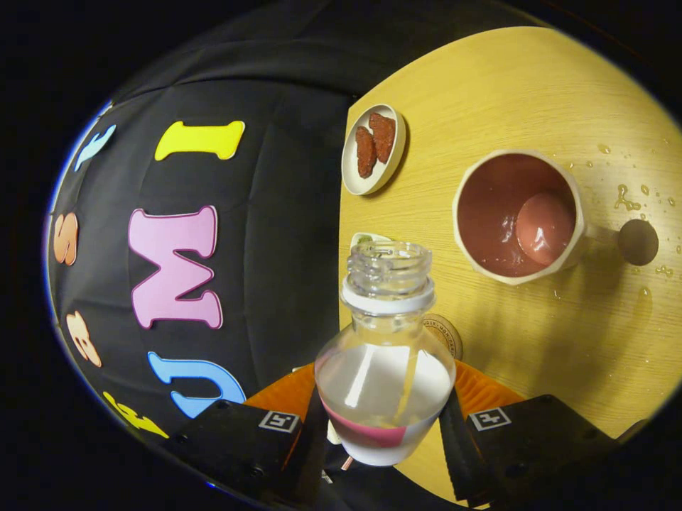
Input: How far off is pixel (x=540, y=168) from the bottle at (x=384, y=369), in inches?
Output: 6.0 inches
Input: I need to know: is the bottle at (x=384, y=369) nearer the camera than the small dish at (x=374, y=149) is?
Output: Yes
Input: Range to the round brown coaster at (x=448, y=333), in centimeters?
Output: 24.6 centimeters
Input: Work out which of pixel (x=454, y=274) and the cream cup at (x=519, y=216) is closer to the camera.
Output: The cream cup at (x=519, y=216)
